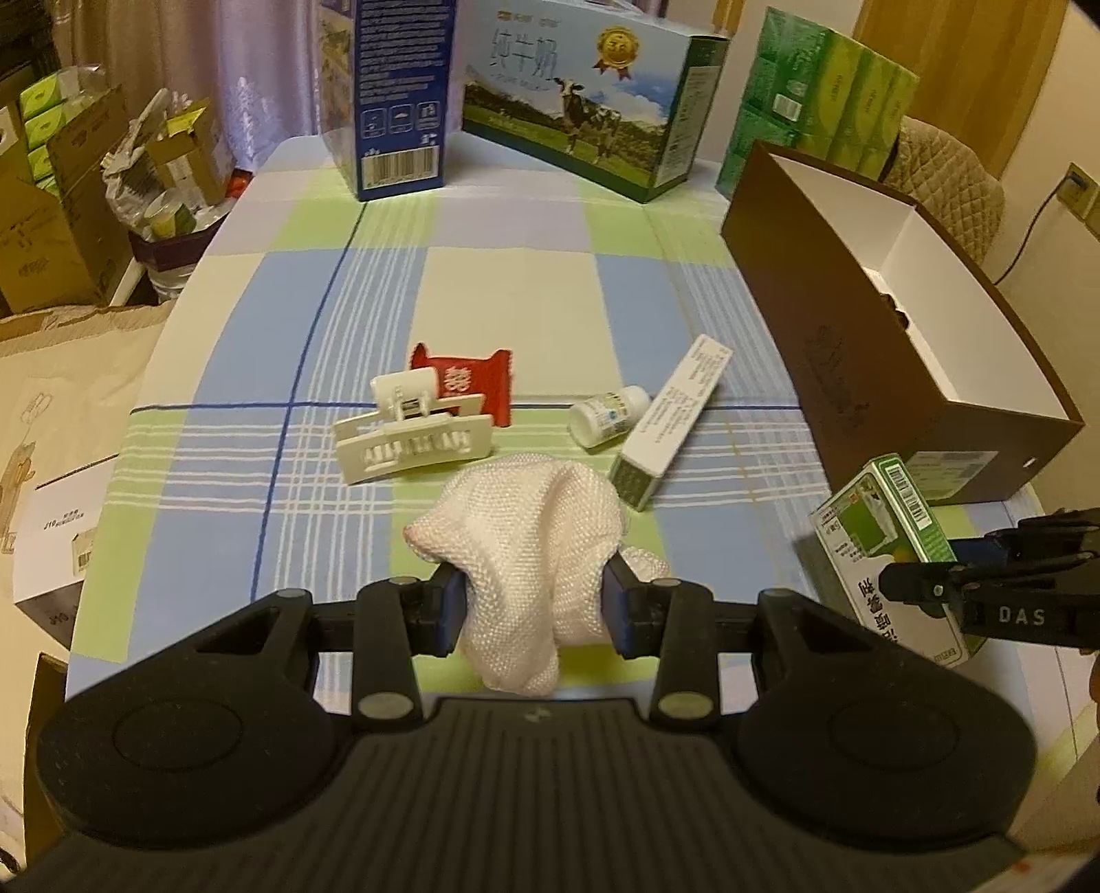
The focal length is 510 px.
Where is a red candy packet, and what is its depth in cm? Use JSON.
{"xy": [470, 382], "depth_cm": 30.3}
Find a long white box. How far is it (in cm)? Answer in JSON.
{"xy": [671, 422], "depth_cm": 28.3}
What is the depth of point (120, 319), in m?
0.681
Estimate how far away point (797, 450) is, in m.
0.335
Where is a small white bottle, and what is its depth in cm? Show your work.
Pixel: (608, 416)
Edge pixels: (602, 394), (618, 436)
Size in pixels = √((618 − 602)² + (436 − 394)²) = 45 px
True size ≈ 2.7 cm
Depth = focal length × true size / size in pixels = 510 × 2.7 / 45 = 30.6 cm
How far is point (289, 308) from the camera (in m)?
0.351
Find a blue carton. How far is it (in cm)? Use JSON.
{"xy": [399, 89], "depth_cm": 37.3}
